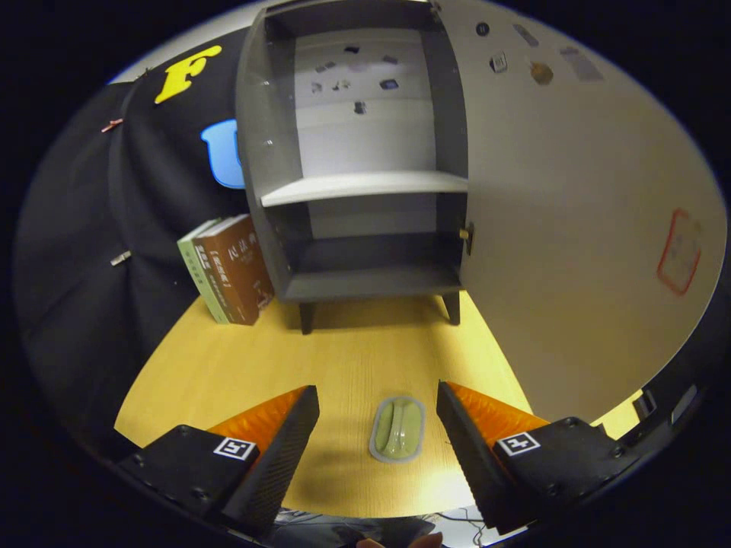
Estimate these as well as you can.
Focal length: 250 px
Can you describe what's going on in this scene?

A two-fingered gripper with orange and black fingers reaches over a yellowish wooden table, with a small greenish item lying between its fingers. Behind it stands a small grey and white cabinet with its door wide open, next to a few upright books. A dark cloth hangs in the background with a yellow letter F and a blue shape on it.

Is the surface at [464, 409] or is the point near [364, 186] the farther one from the camera?

point near [364, 186]

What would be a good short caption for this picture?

Gripper facing a tabletop cabinet

How far does the camera sit from the surface at [216, 248], in centimetres?

45

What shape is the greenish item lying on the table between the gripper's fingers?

It is an elongated rounded oblong, with a raised narrow strip along its middle.

